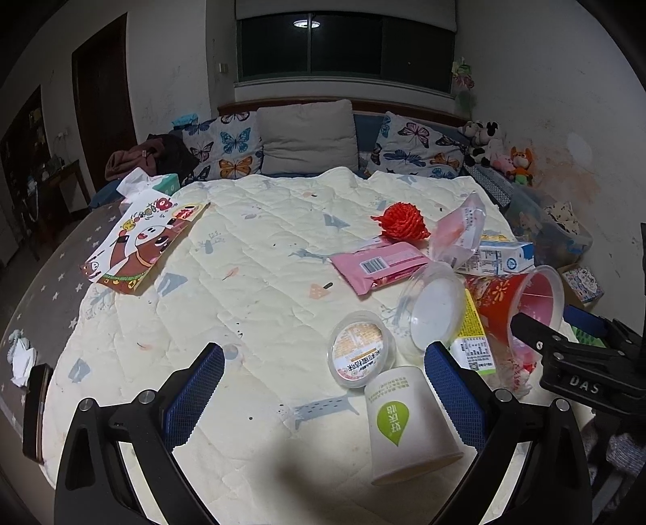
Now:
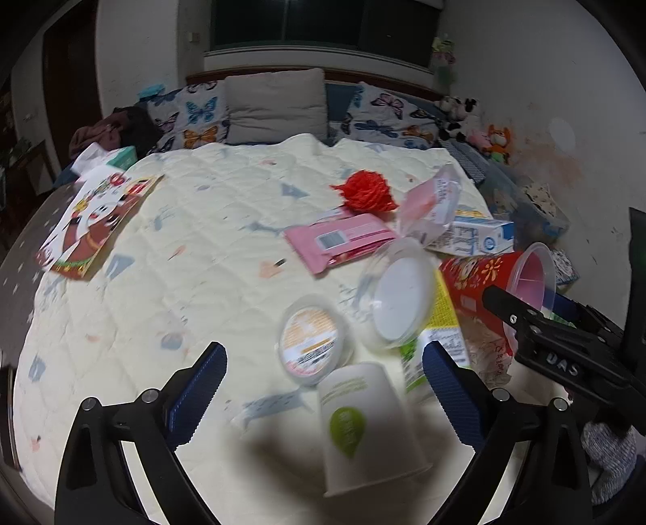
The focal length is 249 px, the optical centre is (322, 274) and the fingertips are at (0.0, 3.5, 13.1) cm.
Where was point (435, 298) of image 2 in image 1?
[465, 313]
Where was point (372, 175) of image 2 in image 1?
[407, 207]
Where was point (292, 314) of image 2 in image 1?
[342, 328]
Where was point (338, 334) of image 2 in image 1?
[384, 344]
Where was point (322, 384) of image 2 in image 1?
[370, 386]
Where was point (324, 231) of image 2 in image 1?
[366, 258]
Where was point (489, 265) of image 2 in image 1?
[499, 287]
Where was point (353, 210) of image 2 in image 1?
[391, 238]
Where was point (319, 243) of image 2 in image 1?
[363, 268]
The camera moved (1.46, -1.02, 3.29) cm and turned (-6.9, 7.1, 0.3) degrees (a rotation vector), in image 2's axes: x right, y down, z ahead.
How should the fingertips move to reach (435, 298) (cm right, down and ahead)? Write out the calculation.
Same point in image 1: (465, 313)
Lens distortion: too large to triangulate
Depth by eye ≈ 18.9 cm
Right of the camera ≈ 9.3 cm
Down from the camera ≈ 2.0 cm
Offset = (right, down, depth) − fingertips = (9.3, 2.0, 18.9) − (0.0, 3.5, 13.1) = (9.3, -1.5, 5.8) cm
Would the fingertips close on that exact spot? no
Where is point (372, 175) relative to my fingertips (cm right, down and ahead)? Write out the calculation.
Same point in image 1: (407, 207)
Lens distortion: small
Corrected for the turn = (407, 207) rotated by (6.9, -7.1, -0.3) degrees = (376, 176)
Disparity in x = 376 − 372 = 4 px, too small to triangulate
Depth by eye ≈ 28.1 cm
Right of the camera ≈ 6.1 cm
Down from the camera ≈ -12.0 cm
Offset = (right, down, depth) − fingertips = (6.1, -12.0, 28.1) − (0.0, 3.5, 13.1) = (6.1, -15.5, 15.0) cm
Would the fingertips close on that exact spot? no
